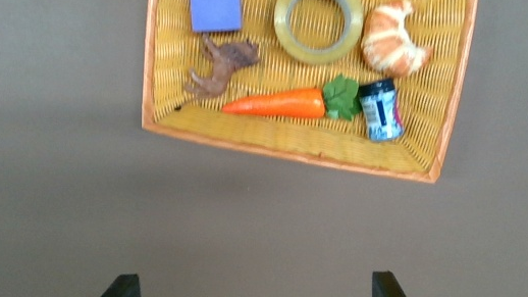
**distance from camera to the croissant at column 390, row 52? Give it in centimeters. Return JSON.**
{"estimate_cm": 50}

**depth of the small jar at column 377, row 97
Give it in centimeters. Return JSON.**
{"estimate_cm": 51}

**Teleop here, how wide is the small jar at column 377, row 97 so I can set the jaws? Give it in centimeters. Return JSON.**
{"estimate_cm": 4}

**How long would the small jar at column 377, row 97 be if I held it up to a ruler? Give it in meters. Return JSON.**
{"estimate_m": 0.08}

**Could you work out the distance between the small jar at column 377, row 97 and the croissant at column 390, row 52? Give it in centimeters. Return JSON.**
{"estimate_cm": 6}

